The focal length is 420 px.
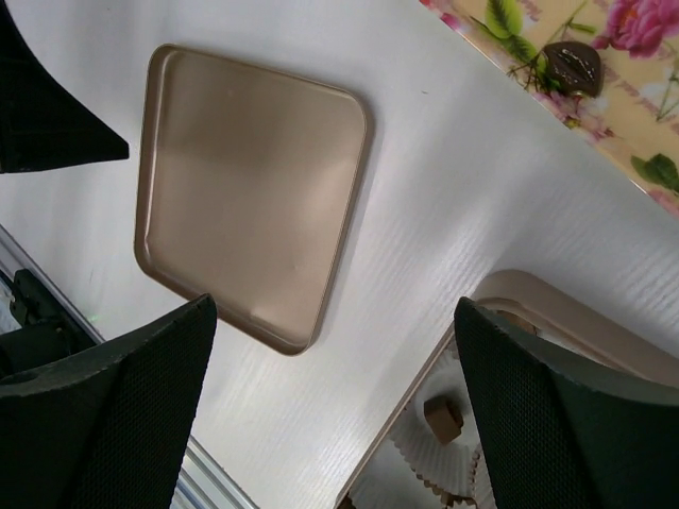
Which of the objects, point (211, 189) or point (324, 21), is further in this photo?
point (211, 189)

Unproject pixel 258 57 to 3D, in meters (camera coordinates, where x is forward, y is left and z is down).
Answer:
(0.275, 0.053, -0.130)

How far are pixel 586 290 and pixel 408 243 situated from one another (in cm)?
9.7

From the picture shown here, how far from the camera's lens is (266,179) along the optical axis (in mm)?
292

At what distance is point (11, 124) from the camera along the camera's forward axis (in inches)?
9.33

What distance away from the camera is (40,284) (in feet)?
1.521

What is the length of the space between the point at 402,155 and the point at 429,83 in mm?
41

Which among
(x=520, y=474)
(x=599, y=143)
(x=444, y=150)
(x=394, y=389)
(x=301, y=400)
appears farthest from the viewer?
(x=301, y=400)

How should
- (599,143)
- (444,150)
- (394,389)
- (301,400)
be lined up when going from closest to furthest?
(599,143) < (444,150) < (394,389) < (301,400)

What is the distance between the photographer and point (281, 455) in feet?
1.119

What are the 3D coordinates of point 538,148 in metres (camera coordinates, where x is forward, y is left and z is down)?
(0.208, -0.100, -0.054)

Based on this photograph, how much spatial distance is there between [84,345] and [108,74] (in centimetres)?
26.9

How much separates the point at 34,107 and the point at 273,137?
14.1 centimetres

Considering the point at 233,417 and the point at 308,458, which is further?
the point at 233,417

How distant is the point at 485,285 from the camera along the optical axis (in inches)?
8.19

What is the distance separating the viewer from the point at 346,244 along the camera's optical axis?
0.272 m

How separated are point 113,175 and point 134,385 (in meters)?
0.339

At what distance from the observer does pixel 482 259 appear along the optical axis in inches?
9.14

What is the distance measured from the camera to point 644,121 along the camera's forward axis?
0.183m

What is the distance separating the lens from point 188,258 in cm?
34.6

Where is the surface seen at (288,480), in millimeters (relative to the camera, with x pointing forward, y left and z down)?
(343, 42, 188)

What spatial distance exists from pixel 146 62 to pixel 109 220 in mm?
148

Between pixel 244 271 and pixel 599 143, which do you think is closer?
pixel 599 143
